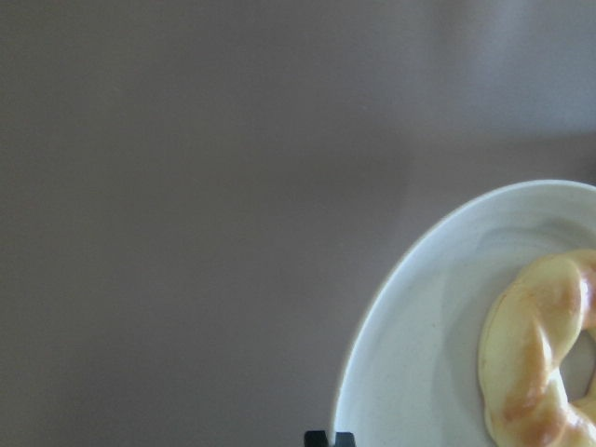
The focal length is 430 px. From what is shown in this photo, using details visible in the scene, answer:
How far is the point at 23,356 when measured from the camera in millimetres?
246

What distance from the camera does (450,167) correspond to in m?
0.337

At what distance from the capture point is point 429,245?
17.5 cm

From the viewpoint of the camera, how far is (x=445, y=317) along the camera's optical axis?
0.596 ft

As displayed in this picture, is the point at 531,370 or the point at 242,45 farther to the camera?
the point at 242,45

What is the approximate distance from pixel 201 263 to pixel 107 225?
6.0cm

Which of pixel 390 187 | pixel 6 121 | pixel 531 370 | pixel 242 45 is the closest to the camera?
pixel 531 370

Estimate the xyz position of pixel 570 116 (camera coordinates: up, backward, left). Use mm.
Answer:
(95, -376, -237)

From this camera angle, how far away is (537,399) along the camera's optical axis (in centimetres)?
17.5

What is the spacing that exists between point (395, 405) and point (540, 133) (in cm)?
29.5

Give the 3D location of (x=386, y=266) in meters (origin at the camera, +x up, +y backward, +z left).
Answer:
(-0.030, -0.323, -0.066)

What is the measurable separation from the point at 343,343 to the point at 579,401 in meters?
0.150

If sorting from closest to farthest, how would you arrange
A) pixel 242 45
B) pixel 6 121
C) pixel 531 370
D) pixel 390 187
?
pixel 531 370
pixel 6 121
pixel 242 45
pixel 390 187

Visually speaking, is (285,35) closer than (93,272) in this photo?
No

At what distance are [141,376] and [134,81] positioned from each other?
18.1cm

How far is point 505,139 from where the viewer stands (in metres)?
0.354

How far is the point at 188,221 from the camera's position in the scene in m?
0.274

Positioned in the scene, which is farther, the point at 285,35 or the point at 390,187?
the point at 390,187

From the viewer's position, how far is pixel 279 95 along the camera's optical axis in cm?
28.8

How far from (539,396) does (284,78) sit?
0.229 metres

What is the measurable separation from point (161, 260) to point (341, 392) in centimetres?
15.1

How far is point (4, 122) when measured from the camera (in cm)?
23.8

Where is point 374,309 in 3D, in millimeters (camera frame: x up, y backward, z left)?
(-33, -171, -30)
